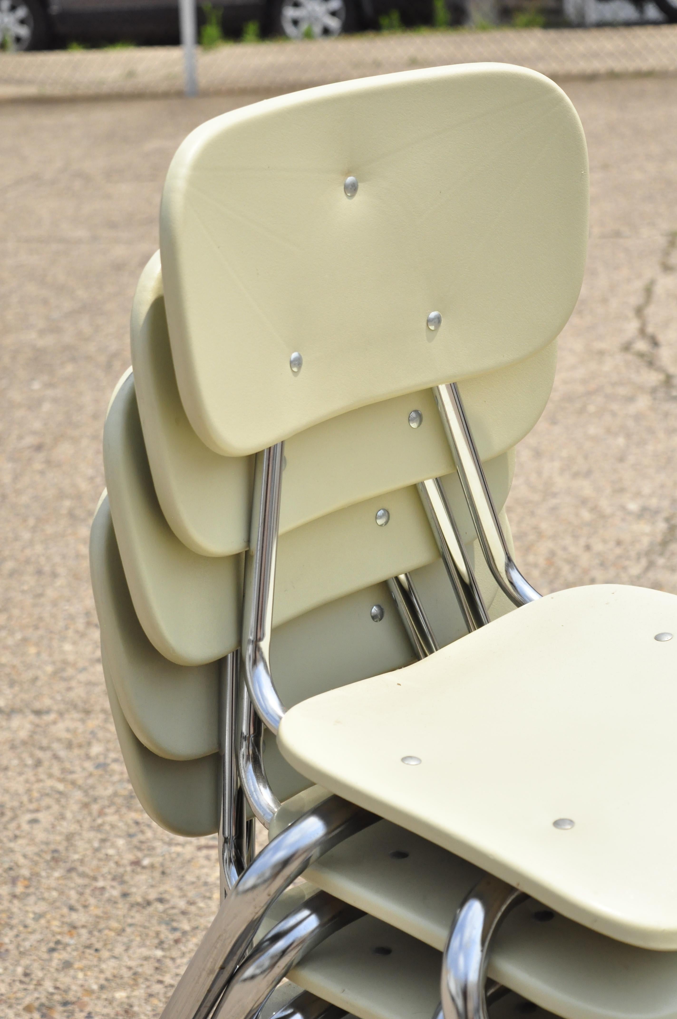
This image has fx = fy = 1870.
Give me the direct distance from the bent chrome tube located at <262, 585> to the beige plastic panel located at <371, 251>. Reply in plain English.
The straight-line distance between the bent chrome tube located at <262, 585> and the beige plastic panel located at <371, 251> is 0.9 feet.

Please report the distance between the lens and the beige plastic panel located at <371, 251>. Reply in plain English.
The distance between the camera and the beige plastic panel located at <371, 251> comes out to 5.0 feet.

distance camera the bent chrome tube located at <262, 585>
Reply in plain English.
The bent chrome tube located at <262, 585> sits 4.8 feet from the camera.

Give me the depth of pixel <253, 410>. Reply in plain English.
Measured from the camera, pixel <253, 410> is 4.7 feet away.

need distance pixel <253, 410> to pixel <519, 381>
Reply in plain English.
Measured point to point, pixel <253, 410> and pixel <519, 381> are 1.1 feet apart.

How far is pixel <154, 699> located from pixel <322, 857>? Reply in plain English.
The distance from pixel <154, 699> to pixel <322, 857> is 0.7 feet.

Pixel <519, 381> or pixel <322, 857>, farther from camera? Reply in plain English.
Ranking pixel <519, 381> and pixel <322, 857> by depth, the farther comes out as pixel <519, 381>.

Estimate the distance from the camera to pixel <154, 699>. Reply in plain English.
From where the picture was taken, pixel <154, 699> is about 4.8 feet away.

